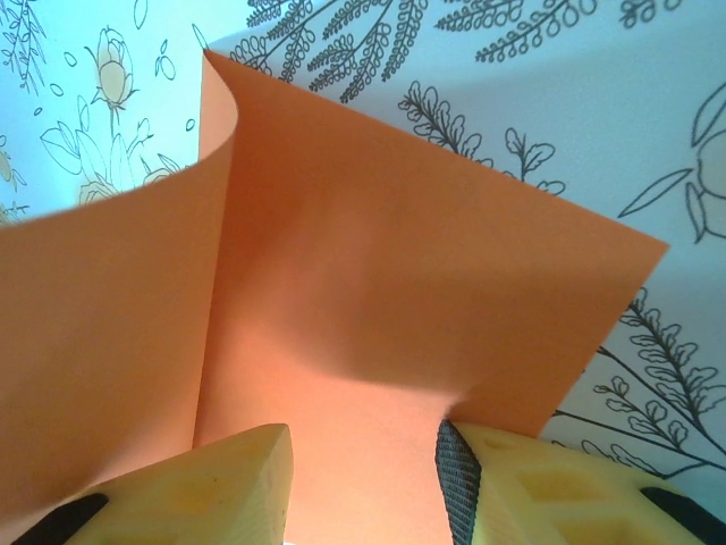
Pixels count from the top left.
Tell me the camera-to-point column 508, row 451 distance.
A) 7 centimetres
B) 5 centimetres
A)
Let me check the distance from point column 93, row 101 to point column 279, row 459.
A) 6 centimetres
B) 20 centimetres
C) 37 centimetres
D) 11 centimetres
D)
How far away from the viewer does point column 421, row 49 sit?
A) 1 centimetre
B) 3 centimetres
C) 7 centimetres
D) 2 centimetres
C)
